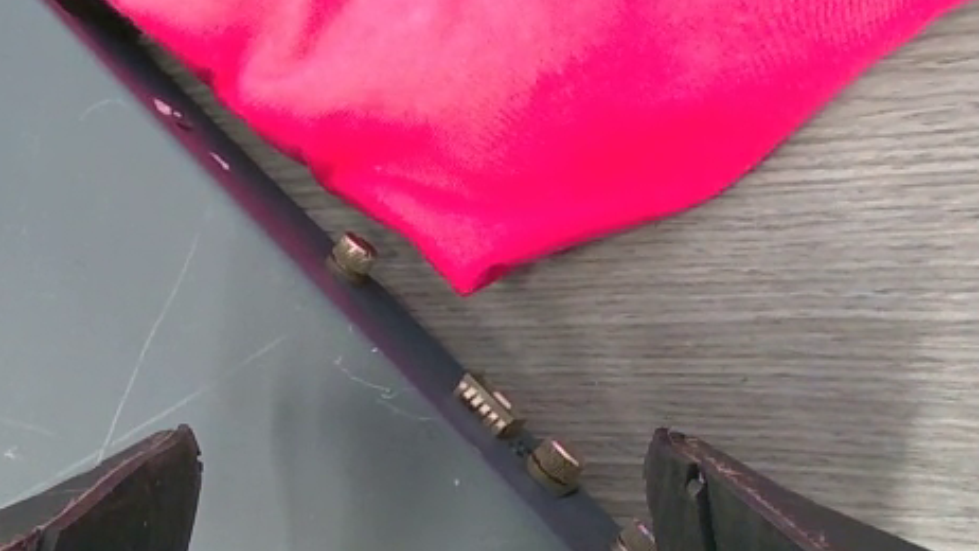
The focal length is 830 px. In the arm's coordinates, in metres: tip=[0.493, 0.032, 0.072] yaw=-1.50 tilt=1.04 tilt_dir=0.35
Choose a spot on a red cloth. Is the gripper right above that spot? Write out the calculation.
Red cloth: at (526, 49)
Going straight down, the gripper lands at: (449, 454)
Gap right in the picture ≈ 0.010 m
Gap up in the picture ≈ 0.088 m
Picture right, in the arm's axes = (cos(yaw), sin(yaw)) = (cos(-1.50), sin(-1.50)) = (0.071, -0.997)
Picture up, in the arm's axes = (-sin(yaw), cos(yaw)) = (0.997, 0.071)
Move = gap right · picture right + gap up · picture up = 0.010 · (0.071, -0.997) + 0.088 · (0.997, 0.071) = (0.088, -0.004) m
New position = tip + move = (0.493, 0.032) + (0.088, -0.004) = (0.581, 0.028) m
Distance to move = √(0.088² + (-0.004)²) = 0.088 m
Lined up (within 0.02 m)? 0.088 ≥ 0.02, so no
